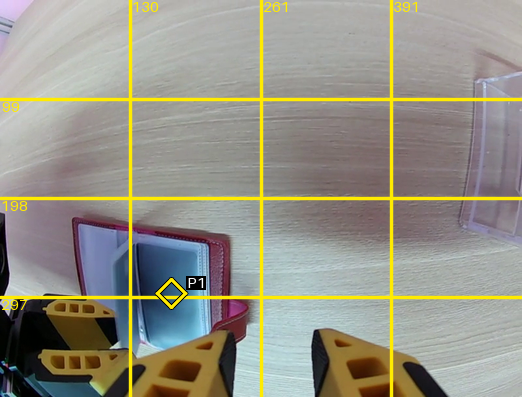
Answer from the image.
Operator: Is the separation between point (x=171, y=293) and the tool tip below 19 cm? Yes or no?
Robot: Yes.
